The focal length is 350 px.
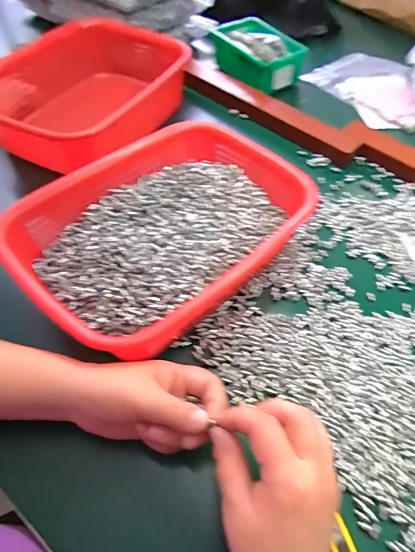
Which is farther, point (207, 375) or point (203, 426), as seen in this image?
point (207, 375)

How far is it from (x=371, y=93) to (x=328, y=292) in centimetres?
44.0

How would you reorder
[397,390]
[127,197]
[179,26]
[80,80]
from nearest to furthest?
[397,390] < [127,197] < [80,80] < [179,26]

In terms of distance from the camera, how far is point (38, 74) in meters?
0.58

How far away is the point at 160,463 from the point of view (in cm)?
28.5

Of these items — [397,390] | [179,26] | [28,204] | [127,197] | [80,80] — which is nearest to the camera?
[397,390]

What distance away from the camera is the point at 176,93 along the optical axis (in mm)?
571

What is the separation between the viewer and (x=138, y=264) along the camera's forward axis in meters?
0.35

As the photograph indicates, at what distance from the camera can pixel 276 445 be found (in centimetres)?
19.5

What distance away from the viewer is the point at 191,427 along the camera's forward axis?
234mm

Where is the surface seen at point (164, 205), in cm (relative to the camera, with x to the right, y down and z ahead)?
(-4.7, -7.5, 42.1)

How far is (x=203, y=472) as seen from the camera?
11.09 inches

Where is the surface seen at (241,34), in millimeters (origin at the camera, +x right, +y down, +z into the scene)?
(64, -414, 686)

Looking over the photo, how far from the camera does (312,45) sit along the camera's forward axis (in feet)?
2.53

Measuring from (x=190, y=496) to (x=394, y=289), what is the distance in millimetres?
304

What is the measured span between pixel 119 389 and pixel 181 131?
12.41 inches

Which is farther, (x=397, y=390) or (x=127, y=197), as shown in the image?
(x=127, y=197)

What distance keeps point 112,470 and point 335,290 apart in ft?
0.93

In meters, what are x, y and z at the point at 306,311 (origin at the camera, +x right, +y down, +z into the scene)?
(0.106, 0.040, 0.367)

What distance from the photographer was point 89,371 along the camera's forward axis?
267 millimetres

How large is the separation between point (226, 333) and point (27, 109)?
0.46 metres

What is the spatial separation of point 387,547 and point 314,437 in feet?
0.42

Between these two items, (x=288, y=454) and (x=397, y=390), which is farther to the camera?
(x=397, y=390)
